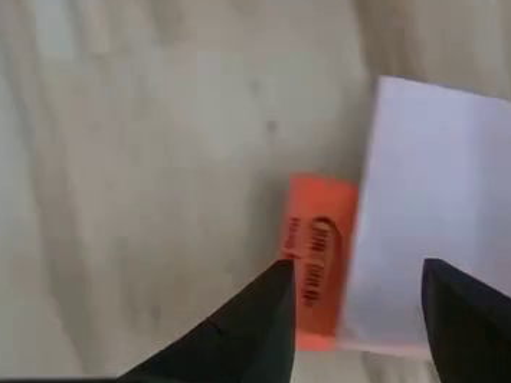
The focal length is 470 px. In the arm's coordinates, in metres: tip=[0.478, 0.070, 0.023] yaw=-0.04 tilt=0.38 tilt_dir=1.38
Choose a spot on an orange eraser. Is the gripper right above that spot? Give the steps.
Orange eraser: at (323, 196)
Going straight down, the gripper lands at: (358, 268)
Error right in the picture ≈ -0.010 m
Error up in the picture ≈ 0.019 m
Picture right, in the arm's axes = (cos(yaw), sin(yaw)) = (cos(-0.04), sin(-0.04)) = (0.999, -0.040)
Picture up, in the arm's axes = (-sin(yaw), cos(yaw)) = (0.040, 0.999)
Move = error right · picture right + error up · picture up = -0.010 · (0.999, -0.040) + 0.019 · (0.040, 0.999) = (-0.009, 0.019) m
Goal = tip + move = (0.478, 0.070) + (-0.009, 0.019) = (0.469, 0.089) m
Length of the move = √((-0.009)² + 0.019²) = 0.021 m
Lined up (within 0.02 m)? 0.021 ≥ 0.02, so no
